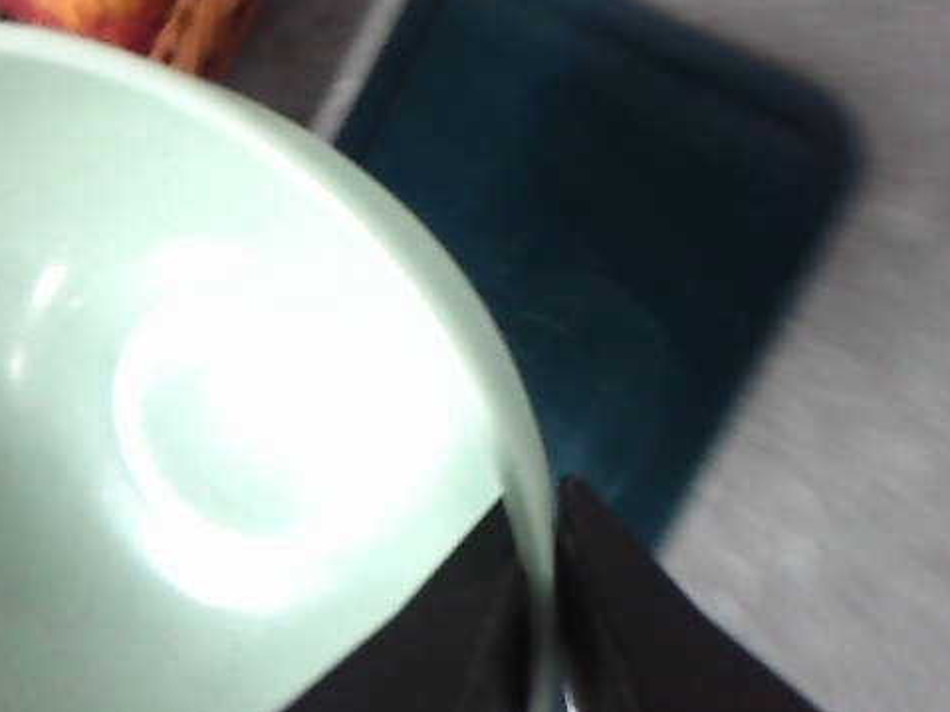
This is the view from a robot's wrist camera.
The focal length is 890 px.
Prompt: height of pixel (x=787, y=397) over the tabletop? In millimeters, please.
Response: 0 millimetres.

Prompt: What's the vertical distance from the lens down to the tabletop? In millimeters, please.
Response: 295 millimetres.

